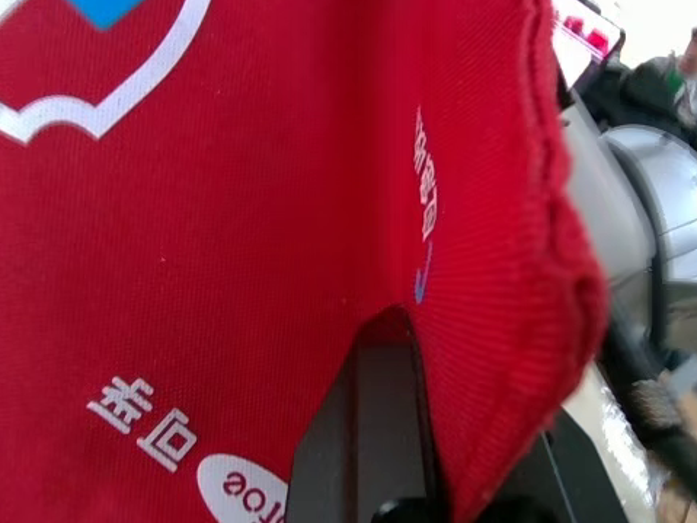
Input: Please verify whether the lens is less than 3.8 centimetres from point x=575, y=429. Answer yes or no.
Output: No
Input: How far is point x=143, y=159 from me, looking through this camera? In cm, please.
Output: Approx. 10.4 centimetres
Input: Straight-line distance, point x=56, y=54 to point x=16, y=477? In cm, please.
Output: Approx. 8.1 centimetres
Input: distance from camera to point x=16, y=477? In cm, please.
Output: Approx. 11.2 centimetres
Input: Along the viewing direction, how far away is point x=56, y=54? In cm, please.
Output: Approx. 10.6 centimetres
Input: Need to know if point x=656, y=229 is further from the camera than point x=50, y=2. Answer yes or no.
Output: Yes
Input: Let me know the depth of point x=454, y=517. In cm, please.
Output: Approx. 6.2 centimetres
Input: Tell me the distance between point x=454, y=517 and point x=143, y=159. In cm, please.
Output: Approx. 8.0 centimetres
